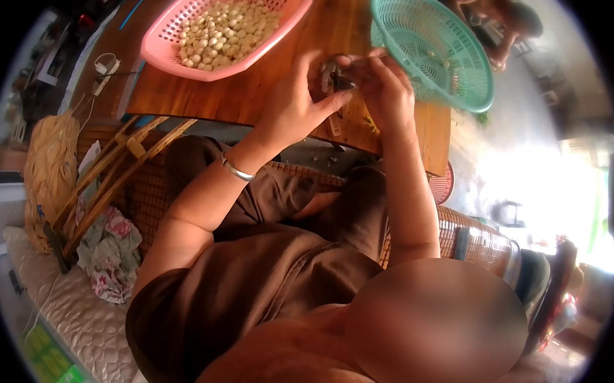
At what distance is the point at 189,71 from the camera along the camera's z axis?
231 mm

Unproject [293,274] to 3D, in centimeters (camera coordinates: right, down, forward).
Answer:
(-1.7, 11.2, 26.7)

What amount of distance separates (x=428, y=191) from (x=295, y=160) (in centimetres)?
72.2

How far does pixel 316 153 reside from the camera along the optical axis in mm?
995

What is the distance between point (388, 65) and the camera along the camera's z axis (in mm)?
235

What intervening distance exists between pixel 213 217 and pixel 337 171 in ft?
2.43

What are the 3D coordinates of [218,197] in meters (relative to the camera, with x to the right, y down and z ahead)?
(-0.129, 0.008, 0.287)

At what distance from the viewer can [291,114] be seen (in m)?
0.25

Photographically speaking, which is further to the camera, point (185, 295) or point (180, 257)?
point (180, 257)

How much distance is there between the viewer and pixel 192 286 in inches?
7.50

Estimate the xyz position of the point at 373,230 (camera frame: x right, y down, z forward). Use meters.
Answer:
(0.157, 0.092, 0.476)

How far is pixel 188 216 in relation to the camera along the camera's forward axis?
11.30 inches

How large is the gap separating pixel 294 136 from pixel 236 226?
285 millimetres

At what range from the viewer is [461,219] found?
25.74 inches

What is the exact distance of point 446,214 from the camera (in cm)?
63.5

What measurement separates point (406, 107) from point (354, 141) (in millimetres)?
110

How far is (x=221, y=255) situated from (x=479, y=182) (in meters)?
1.59

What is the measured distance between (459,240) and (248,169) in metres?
0.77

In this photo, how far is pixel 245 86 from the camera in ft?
1.03
